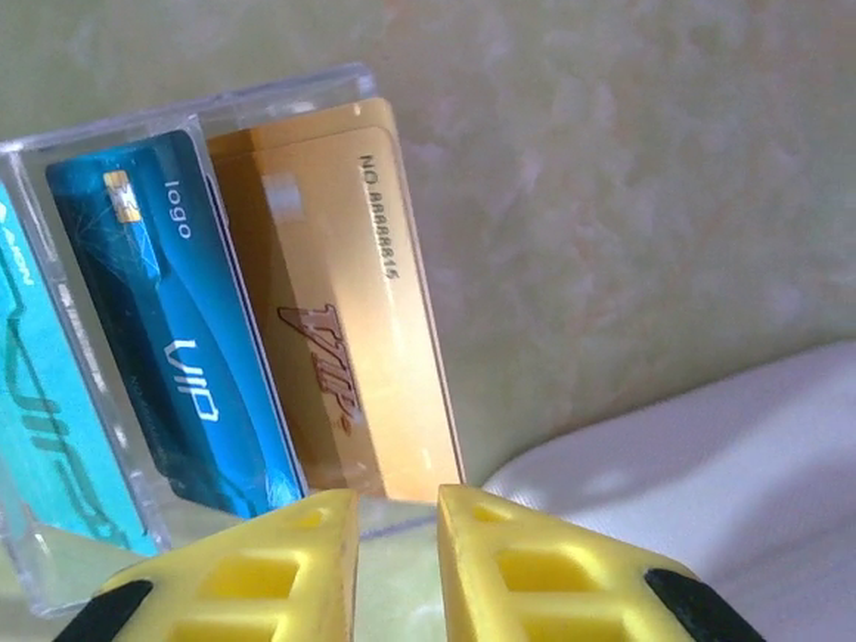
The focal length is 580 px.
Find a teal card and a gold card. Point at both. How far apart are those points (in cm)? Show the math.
Teal card: pixel (0, 362), depth ≈ 13.5 cm
Gold card: pixel (341, 318), depth ≈ 12.5 cm
Offset in the image plane ≈ 8.3 cm
Depth offset = 13.5 − 12.5 = 1.0 cm
Straight-line distance = √(offset in the image plane² + depth offset²) = √(8.3² + 1.0²) = 8.4 cm
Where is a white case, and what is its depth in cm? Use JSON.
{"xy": [709, 495], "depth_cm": 17.0}
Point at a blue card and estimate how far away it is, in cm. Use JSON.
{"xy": [179, 334], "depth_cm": 12.8}
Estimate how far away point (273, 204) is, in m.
0.122
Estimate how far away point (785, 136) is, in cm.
21.6
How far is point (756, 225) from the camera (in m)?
0.222
